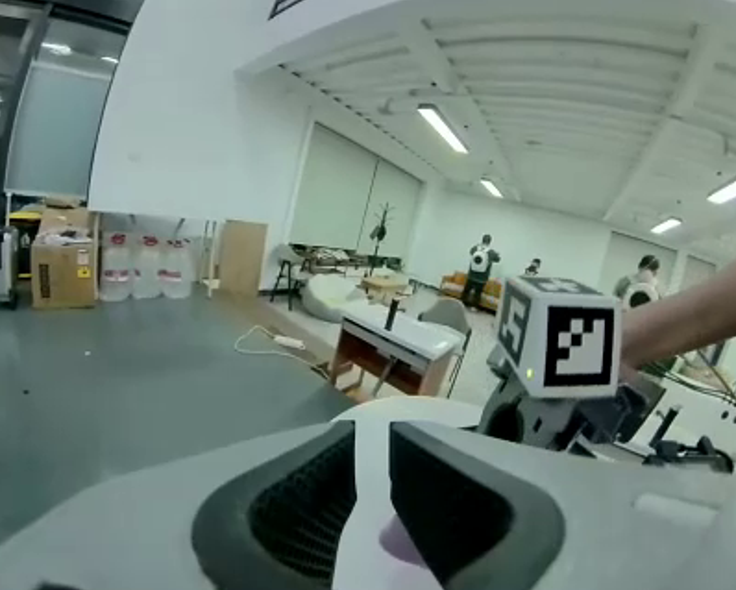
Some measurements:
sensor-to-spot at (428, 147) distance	4.3 meters
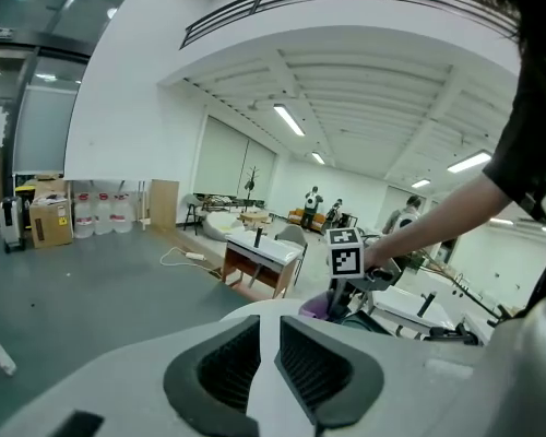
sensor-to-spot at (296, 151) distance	5.0 meters
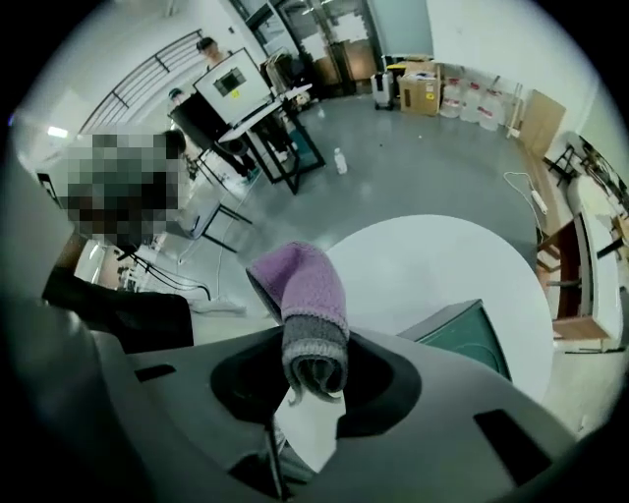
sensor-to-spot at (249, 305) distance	1.1 meters
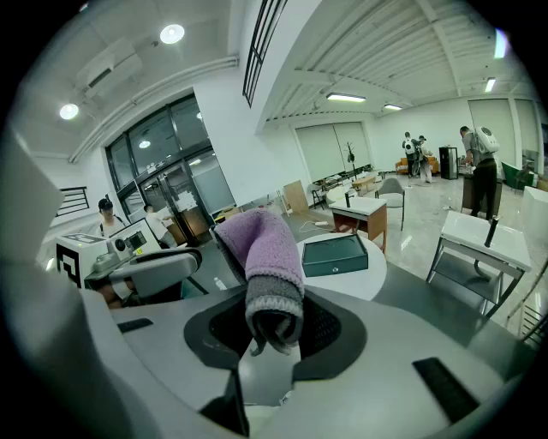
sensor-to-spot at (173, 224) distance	3.2 meters
